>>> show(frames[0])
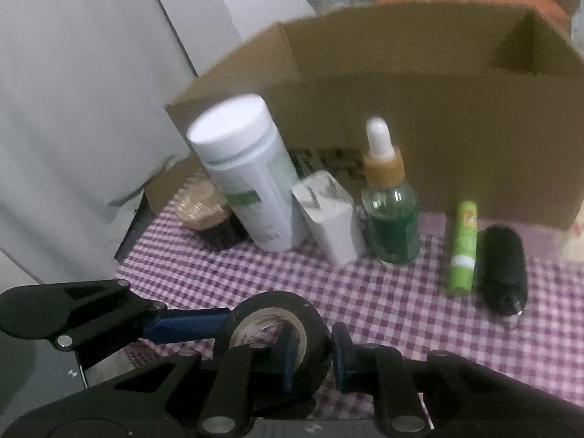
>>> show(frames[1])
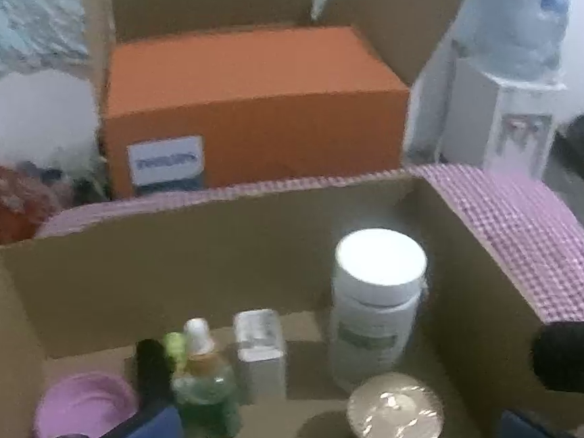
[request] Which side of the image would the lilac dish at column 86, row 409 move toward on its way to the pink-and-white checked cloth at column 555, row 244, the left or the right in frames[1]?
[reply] right
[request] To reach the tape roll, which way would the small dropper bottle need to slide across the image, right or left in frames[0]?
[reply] left
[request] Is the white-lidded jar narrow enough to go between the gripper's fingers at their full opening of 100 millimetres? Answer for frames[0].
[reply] Yes
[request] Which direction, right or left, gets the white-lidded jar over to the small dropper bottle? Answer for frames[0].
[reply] right
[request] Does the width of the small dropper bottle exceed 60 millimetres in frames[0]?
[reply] No
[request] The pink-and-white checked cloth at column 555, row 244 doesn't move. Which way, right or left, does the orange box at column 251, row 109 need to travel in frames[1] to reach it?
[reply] right
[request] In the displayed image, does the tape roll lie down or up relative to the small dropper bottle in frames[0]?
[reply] down
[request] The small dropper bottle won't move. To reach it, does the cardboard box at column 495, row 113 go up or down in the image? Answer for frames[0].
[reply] down
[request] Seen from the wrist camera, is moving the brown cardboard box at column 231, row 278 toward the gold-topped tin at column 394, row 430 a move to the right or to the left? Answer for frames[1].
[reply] right
